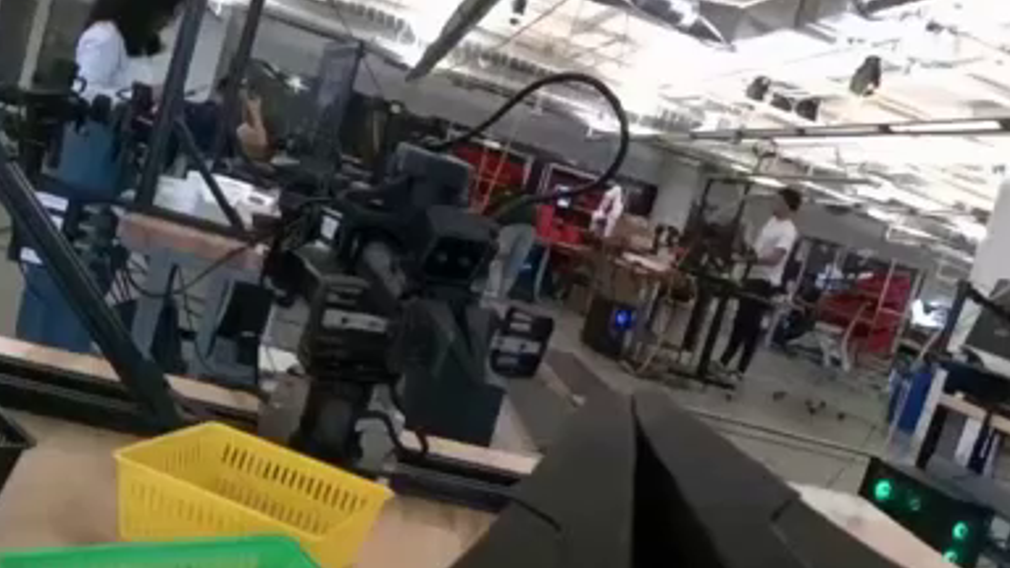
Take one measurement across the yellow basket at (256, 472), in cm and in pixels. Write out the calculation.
Actual size ≈ 16.6 cm
Edge pixels: (119, 472), (375, 516)
Size in pixels = √((375 − 119)² + (516 − 472)²) = 260 px
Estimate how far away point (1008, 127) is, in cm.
436.8
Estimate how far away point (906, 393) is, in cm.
434.0
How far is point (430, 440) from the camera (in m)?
0.933
